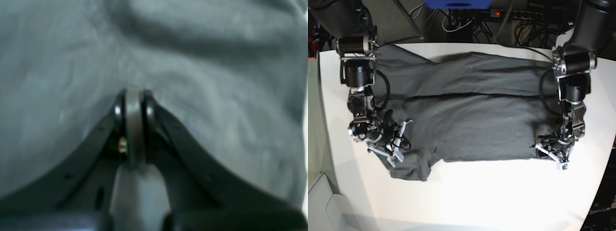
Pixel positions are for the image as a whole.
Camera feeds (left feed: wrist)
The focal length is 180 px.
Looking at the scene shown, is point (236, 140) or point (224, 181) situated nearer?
point (224, 181)

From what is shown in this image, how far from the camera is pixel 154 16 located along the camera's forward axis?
0.118m

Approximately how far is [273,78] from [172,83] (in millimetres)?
76

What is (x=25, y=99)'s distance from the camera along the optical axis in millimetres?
108

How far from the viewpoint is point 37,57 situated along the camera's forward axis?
0.111 metres

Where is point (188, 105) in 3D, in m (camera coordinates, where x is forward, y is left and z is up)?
(0.122, -0.023, 0.007)

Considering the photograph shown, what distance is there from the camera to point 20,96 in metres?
0.108

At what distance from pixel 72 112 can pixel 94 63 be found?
0.118 ft

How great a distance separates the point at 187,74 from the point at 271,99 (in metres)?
0.065

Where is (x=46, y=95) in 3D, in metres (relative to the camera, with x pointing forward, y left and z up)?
(0.110, 0.071, 0.013)

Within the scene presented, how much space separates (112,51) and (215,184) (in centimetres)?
10.3

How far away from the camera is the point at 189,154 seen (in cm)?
6.8

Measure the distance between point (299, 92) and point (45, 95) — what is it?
179 mm

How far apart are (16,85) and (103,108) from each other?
0.058m

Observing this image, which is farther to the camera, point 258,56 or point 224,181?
point 258,56

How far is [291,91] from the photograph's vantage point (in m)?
0.135

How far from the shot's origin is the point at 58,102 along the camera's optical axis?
11.1cm

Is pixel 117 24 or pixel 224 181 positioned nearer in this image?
pixel 224 181

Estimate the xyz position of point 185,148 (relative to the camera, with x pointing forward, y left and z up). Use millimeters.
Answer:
(70, -12, -13)

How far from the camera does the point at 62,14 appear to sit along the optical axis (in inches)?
4.37

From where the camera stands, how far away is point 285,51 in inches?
5.28
